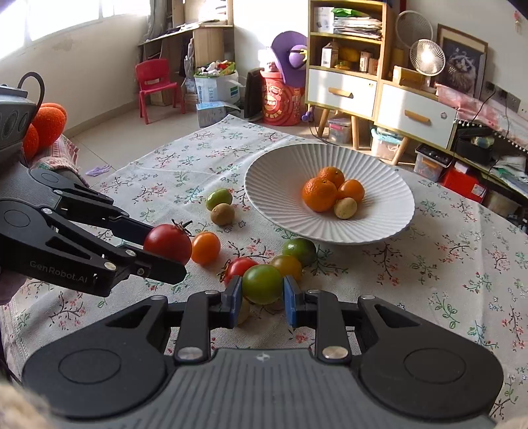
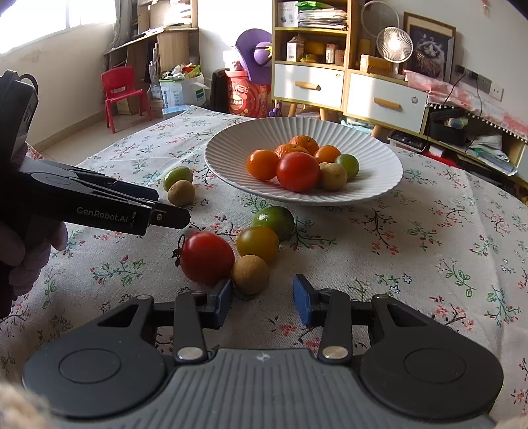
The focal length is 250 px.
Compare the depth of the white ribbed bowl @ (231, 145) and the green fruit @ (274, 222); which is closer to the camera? green fruit
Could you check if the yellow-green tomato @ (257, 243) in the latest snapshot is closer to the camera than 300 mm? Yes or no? yes
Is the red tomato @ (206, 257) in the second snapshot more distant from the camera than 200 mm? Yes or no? no
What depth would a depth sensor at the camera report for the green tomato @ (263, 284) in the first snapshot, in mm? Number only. 138
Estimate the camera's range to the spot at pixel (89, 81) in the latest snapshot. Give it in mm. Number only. 1599
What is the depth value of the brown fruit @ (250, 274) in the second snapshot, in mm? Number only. 149
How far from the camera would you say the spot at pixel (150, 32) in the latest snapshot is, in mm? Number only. 1220
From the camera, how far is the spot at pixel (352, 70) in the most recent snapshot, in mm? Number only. 868
